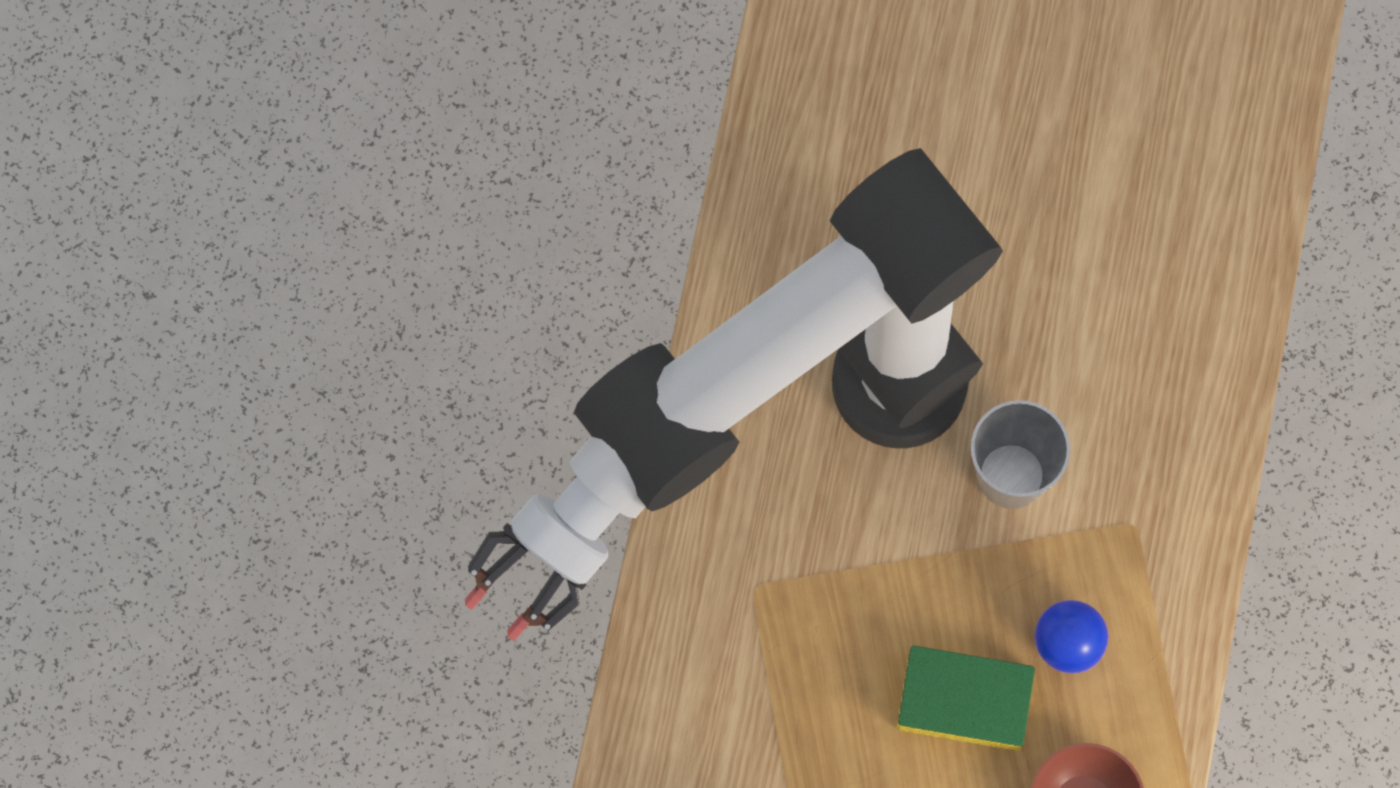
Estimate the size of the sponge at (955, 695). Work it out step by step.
True span ≈ 11.5 cm
Edge pixels: (903, 687), (1028, 708)
Span in pixels = √((1028 − 903)² + (708 − 687)²) = 127 px
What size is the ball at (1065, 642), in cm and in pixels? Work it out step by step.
True span ≈ 6.5 cm
Edge pixels: (1046, 662), (1097, 611)
Span in pixels = √((1097 − 1046)² + (662 − 611)²) = 72 px
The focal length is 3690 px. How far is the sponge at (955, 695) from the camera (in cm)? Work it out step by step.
Depth = focal length × true span / span in pixels = 3690 × 11.5 / 127 = 334.1 cm
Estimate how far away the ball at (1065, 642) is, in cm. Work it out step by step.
Depth = focal length × true span / span in pixels = 3690 × 6.5 / 72 = 333.1 cm
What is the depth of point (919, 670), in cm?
335.6
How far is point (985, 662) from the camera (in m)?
3.358
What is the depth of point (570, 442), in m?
4.092
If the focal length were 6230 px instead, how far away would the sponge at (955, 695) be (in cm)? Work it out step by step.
Depth = focal length × true span / span in pixels = 6230 × 11.5 / 127 = 564.1 cm
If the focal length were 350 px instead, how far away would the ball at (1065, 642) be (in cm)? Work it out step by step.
Depth = focal length × true span / span in pixels = 350 × 6.5 / 72 = 31.6 cm
